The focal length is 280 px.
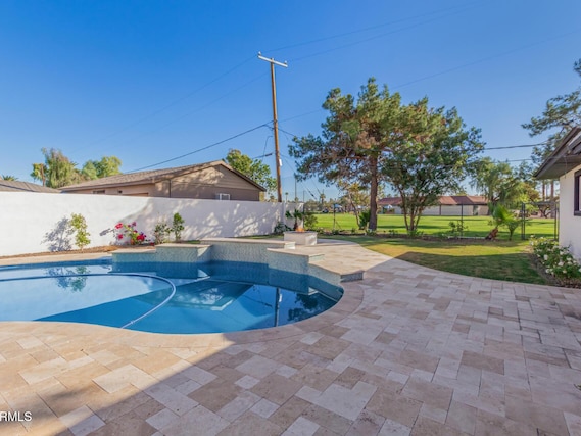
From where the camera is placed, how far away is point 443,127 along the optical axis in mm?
15600

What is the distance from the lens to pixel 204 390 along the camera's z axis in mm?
2339

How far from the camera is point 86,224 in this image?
10.7m

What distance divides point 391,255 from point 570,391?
687 centimetres

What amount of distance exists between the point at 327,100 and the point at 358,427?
1627 centimetres

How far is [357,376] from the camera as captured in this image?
2.57m

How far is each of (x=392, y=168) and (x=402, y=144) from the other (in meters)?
1.46

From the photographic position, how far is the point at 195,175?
15.6m

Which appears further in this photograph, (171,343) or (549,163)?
(549,163)

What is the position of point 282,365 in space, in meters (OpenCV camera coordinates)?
(-0.08, 1.42, 2.75)

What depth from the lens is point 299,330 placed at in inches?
141

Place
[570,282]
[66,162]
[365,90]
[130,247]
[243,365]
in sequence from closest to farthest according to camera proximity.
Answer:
[243,365]
[570,282]
[130,247]
[365,90]
[66,162]

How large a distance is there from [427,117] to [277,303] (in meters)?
13.8

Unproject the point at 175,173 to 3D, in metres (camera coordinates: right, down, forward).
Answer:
(-6.01, -2.35, 14.66)

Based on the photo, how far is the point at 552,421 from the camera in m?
2.03

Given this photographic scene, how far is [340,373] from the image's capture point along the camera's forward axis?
262 cm

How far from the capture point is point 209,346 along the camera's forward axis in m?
3.13

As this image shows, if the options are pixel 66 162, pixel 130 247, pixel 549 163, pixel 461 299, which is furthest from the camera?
pixel 66 162

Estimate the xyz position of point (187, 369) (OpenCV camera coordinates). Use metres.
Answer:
(-0.98, 1.43, 2.68)

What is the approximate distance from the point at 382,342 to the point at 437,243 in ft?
33.8

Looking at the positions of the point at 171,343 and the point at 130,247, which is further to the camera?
the point at 130,247

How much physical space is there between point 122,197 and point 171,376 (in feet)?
36.2

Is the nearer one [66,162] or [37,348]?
[37,348]
